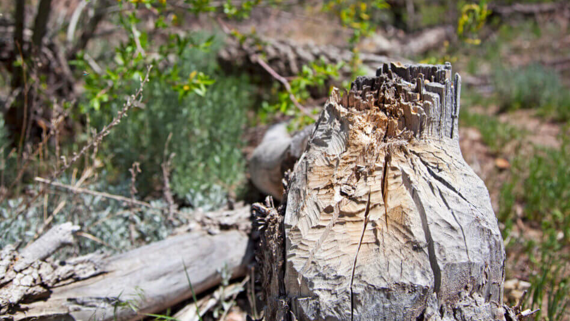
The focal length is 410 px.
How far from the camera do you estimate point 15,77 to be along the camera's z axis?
406cm

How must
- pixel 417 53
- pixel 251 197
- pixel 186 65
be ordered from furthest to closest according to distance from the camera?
pixel 417 53, pixel 186 65, pixel 251 197

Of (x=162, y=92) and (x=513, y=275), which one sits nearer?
(x=513, y=275)

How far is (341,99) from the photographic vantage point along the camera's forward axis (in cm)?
215

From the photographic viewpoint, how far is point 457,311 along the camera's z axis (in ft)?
5.26

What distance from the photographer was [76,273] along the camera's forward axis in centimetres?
241

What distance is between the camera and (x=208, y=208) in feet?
11.4

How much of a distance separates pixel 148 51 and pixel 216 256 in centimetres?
254

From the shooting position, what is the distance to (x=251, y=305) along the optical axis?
2.80m

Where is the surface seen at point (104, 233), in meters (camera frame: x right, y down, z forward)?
(-1.41, 0.57, 3.21)

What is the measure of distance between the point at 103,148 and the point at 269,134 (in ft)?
5.48

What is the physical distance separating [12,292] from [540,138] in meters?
6.11

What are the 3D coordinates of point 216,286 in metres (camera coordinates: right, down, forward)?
(-0.52, 0.95, 3.08)

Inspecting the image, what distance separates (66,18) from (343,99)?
17.2 feet

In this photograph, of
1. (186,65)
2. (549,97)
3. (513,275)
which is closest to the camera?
(513,275)

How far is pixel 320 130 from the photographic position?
2.11m

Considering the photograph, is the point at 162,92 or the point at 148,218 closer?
the point at 148,218

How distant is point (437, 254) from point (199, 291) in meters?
1.81

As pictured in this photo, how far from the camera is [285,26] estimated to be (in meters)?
8.17

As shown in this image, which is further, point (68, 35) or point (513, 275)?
point (68, 35)

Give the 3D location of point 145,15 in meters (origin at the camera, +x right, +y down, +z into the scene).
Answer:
(-2.79, -2.90, 8.22)

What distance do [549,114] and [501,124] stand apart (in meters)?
1.38

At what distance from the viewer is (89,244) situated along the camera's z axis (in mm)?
3071
